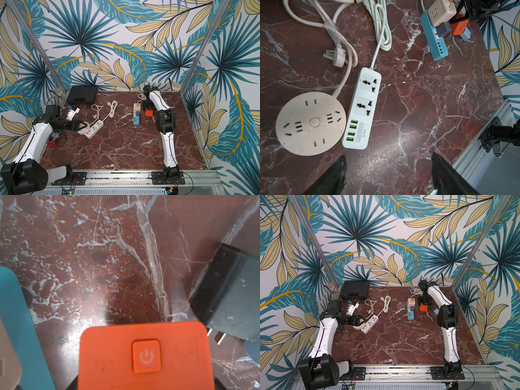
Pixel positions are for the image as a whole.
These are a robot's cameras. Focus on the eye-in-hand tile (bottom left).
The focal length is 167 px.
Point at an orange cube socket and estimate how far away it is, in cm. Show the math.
Location: (145, 368)
Edges: (78, 378), (213, 378)
Span in the image = 213 − 78 = 135 px
Actual span ≈ 5.9 cm
Depth = focal length × actual span / span in the image = 167 × 5.9 / 135 = 7.3 cm
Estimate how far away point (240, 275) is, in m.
0.100
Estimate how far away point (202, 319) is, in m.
0.114
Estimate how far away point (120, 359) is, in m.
0.073
